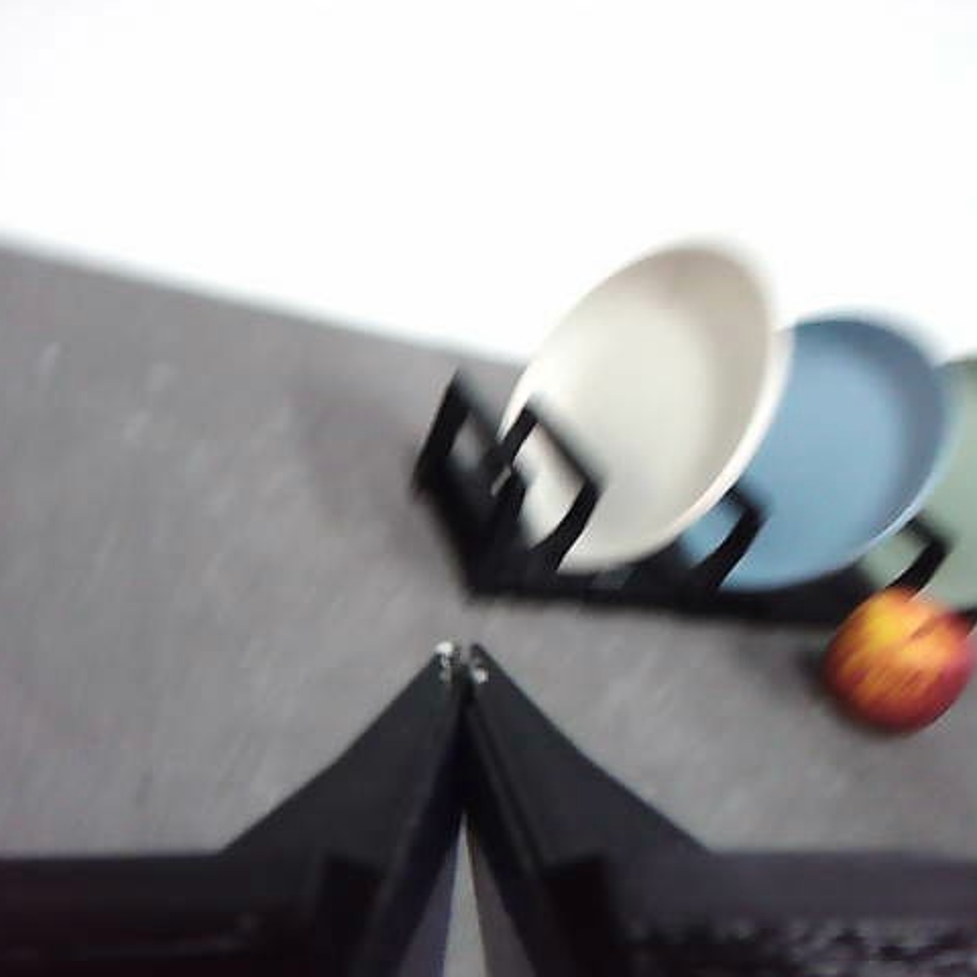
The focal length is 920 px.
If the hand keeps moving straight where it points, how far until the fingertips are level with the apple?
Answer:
about 0.325 metres
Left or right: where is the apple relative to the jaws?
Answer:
right
